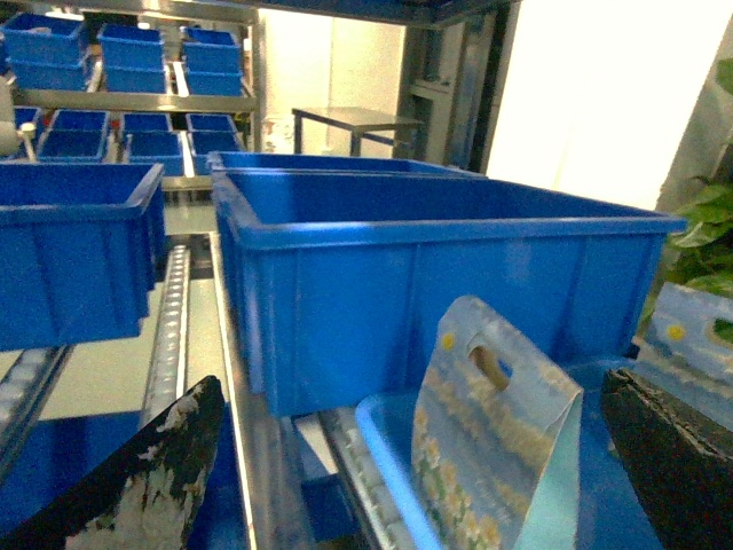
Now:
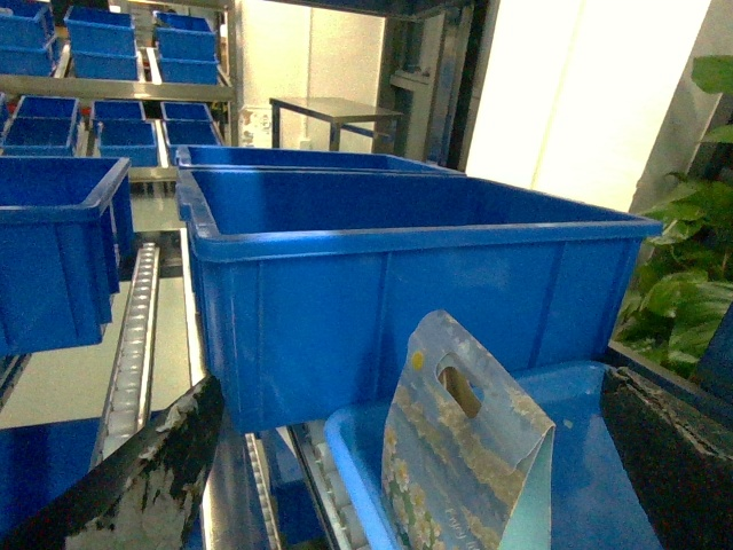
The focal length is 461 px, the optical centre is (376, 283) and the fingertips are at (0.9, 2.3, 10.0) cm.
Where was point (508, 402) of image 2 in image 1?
[536, 373]
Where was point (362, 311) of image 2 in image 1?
[392, 300]
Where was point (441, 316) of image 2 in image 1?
[470, 300]
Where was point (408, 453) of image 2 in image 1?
[439, 431]
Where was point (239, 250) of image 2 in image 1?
[279, 238]
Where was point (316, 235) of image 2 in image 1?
[350, 225]
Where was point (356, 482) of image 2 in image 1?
[388, 462]
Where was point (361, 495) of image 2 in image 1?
[393, 473]
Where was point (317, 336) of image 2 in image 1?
[350, 324]
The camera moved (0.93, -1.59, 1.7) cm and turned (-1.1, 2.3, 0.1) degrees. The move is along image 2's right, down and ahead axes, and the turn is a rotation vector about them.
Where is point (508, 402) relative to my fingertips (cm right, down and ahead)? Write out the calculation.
Match in image 1: (536, 373)
Lens distortion: small
Corrected for the turn = (536, 373) rotated by (1.1, -2.3, -0.1) degrees = (515, 362)
Parallax in y = 362 - 402 = -40 px
Pixels from centre = 362 - 283 = 79 px
Depth = (focal length * move down - pixels from centre * move ahead) / parallax = (461 * (-1.59) - 79 * 1.7) / (-40) = (-732.99 - 134.3) / (-40) = -867.29 / (-40) = 21.7 cm
Right of the camera = (x - centre x) * depth / focal length = (508 - 376) * 21.7 / 461 = 6.2 cm
Down from the camera = (y - centre y) * depth / focal length = (402 - 283) * 21.7 / 461 = 5.6 cm
Offset = (right, down, depth) - fingertips = (6.2, 5.6, 21.7) - (0.9, 2.3, 10.0) = (5.3, 3.3, 11.7) cm
Would the fingertips close on that exact spot? no
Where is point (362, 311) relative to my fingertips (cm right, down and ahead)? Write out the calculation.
Match in image 1: (392, 300)
Lens distortion: small
Corrected for the turn = (392, 300) rotated by (1.1, -2.3, -0.1) degrees = (374, 291)
Parallax in y = 291 - 311 = -20 px
Pixels from centre = 291 - 283 = 8 px
Depth = (focal length * move down - pixels from centre * move ahead) / parallax = (461 * (-1.59) - 8 * 1.7) / (-20) = (-732.99 - 13.6) / (-20) = -746.59 / (-20) = 37.3 cm
Right of the camera = (x - centre x) * depth / focal length = (362 - 376) * 37.3 / 461 = -1.1 cm
Down from the camera = (y - centre y) * depth / focal length = (311 - 283) * 37.3 / 461 = 2.3 cm
Offset = (right, down, depth) - fingertips = (-1.1, 2.3, 37.3) - (0.9, 2.3, 10.0) = (-2.0, 0.0, 27.3) cm
Would the fingertips close on that exact spot? no
